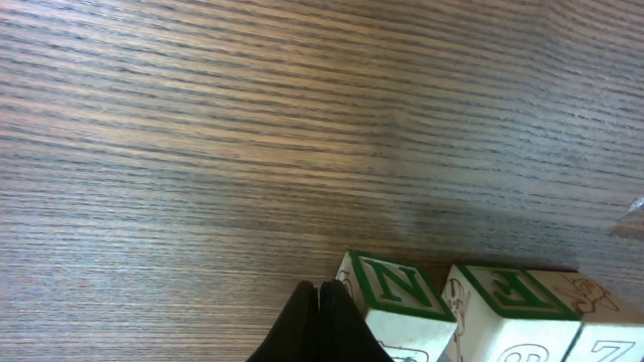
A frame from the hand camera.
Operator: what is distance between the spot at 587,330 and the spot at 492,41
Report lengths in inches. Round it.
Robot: That's roughly 4 inches.
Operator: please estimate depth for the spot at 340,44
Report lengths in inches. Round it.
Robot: The depth is 4 inches.
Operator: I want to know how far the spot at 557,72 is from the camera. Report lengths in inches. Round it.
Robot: 4 inches or so.
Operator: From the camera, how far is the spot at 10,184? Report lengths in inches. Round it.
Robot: Close to 4 inches.
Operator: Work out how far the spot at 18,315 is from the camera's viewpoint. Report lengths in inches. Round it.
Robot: 4 inches or so.
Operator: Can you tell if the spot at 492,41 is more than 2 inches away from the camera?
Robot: yes
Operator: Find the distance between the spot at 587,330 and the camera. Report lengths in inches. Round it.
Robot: About 4 inches.
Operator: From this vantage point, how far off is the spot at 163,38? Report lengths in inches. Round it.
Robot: Approximately 3 inches.
